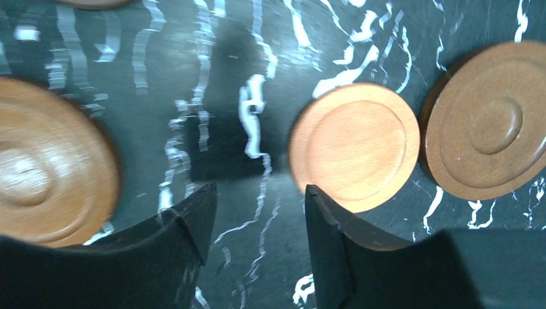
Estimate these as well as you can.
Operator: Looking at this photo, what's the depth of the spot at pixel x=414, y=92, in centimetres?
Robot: 18.3 cm
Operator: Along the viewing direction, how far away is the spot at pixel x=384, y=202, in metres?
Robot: 0.199 m
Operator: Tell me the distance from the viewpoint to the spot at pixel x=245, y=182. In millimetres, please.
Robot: 187 mm
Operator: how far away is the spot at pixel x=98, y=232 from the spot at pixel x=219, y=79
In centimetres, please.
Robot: 12.7 cm
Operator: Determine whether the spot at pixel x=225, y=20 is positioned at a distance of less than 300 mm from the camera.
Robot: yep
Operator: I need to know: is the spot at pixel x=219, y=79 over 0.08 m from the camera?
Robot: yep
